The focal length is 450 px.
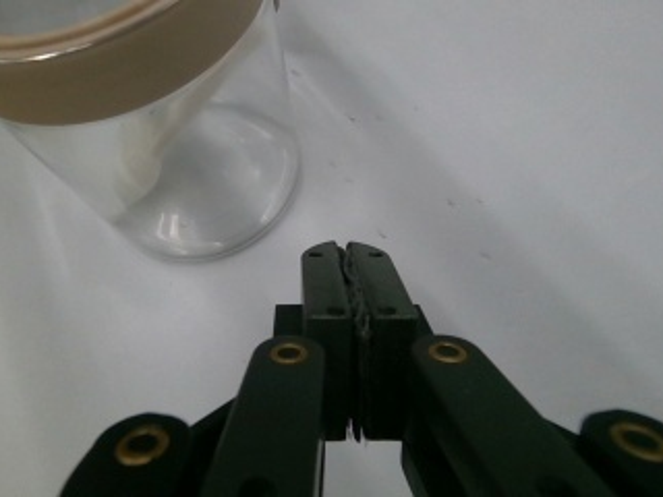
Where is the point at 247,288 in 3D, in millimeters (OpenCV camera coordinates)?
(-29, 14, 153)

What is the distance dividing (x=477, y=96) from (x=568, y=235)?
0.066 metres

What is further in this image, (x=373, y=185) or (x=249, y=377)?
(x=373, y=185)

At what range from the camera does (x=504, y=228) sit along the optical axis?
0.516ft

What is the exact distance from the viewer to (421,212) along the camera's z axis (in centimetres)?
16.2

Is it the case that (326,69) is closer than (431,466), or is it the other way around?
(431,466)

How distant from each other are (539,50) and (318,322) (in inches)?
6.76

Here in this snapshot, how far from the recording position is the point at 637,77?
0.181 m

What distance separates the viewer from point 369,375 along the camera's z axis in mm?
76

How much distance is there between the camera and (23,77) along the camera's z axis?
7.8 centimetres

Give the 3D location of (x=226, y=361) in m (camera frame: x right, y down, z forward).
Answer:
(-0.034, 0.036, 0.143)

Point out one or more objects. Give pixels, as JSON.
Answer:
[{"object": "jar", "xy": [177, 156]}]

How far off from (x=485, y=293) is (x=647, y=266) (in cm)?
5.2

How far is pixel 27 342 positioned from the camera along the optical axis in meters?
0.149

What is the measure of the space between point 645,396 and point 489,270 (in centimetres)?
5.4

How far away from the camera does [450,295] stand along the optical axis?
14.9cm

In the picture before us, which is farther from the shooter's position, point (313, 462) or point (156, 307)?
point (156, 307)

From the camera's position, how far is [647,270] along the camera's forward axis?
149 millimetres
